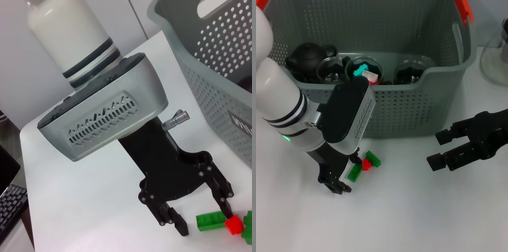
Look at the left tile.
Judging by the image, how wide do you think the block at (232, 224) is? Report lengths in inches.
0.7 inches
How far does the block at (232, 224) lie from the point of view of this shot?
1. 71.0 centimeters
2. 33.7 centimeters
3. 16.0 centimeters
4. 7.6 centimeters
2
